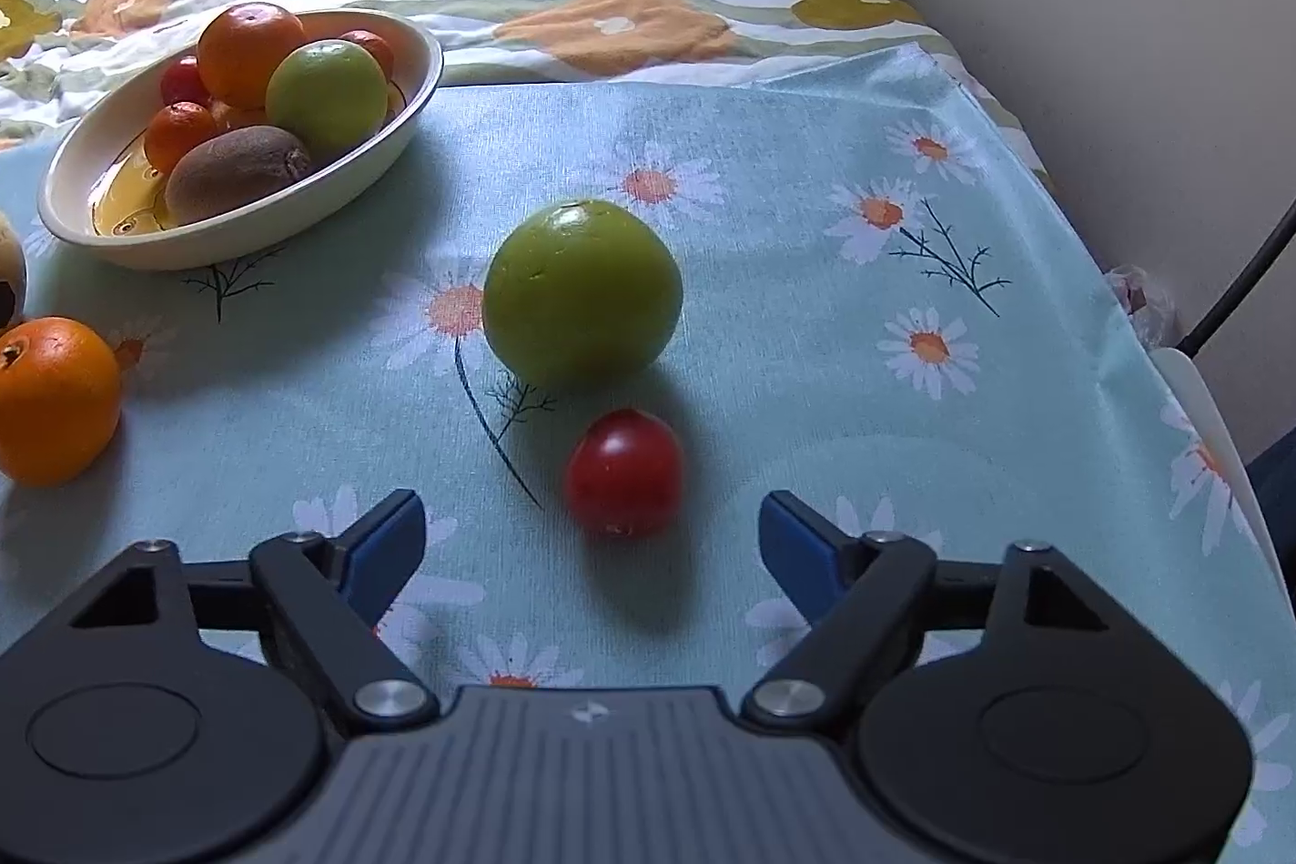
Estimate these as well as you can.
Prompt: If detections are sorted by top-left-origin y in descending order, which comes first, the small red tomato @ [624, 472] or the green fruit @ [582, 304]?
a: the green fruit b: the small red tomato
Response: b: the small red tomato

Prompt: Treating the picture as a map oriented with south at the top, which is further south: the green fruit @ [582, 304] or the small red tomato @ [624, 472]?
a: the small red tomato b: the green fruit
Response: b: the green fruit

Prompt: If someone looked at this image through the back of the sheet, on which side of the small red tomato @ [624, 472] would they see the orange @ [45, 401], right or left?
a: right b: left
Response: a: right

